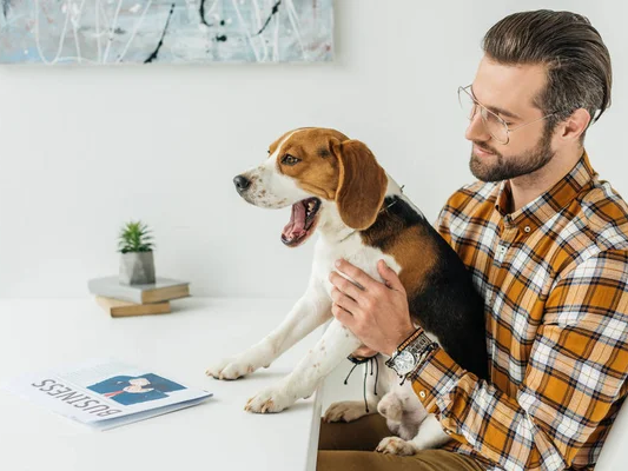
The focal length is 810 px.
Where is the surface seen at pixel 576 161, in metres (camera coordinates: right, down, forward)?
(0.46, -0.13, 1.41)

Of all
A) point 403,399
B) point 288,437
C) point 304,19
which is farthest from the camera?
point 304,19

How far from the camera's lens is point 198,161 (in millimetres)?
2194

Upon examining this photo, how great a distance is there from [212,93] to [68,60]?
38cm

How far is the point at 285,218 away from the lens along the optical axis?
2192 millimetres

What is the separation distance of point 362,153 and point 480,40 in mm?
848

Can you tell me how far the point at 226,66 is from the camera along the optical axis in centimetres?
213

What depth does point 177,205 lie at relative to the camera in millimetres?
2214

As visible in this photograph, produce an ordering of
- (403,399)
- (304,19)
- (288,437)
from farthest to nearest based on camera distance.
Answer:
(304,19)
(403,399)
(288,437)

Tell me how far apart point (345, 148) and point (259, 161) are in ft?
2.63

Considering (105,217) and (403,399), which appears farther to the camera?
(105,217)

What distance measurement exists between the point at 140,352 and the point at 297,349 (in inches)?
12.7

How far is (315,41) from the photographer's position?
2082mm

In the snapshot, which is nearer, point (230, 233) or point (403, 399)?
point (403, 399)

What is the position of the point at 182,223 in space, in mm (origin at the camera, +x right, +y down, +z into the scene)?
(-360, -34, 2224)

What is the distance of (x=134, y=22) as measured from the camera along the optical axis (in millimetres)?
2090

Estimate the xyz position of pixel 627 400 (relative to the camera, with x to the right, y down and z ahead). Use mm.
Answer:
(480, 254, 1245)

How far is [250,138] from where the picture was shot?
7.12 feet

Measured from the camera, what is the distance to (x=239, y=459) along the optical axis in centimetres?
114

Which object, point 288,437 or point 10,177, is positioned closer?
point 288,437

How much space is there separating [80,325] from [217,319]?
32 cm

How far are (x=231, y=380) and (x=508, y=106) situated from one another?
0.69 m

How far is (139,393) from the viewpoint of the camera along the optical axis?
1390 mm
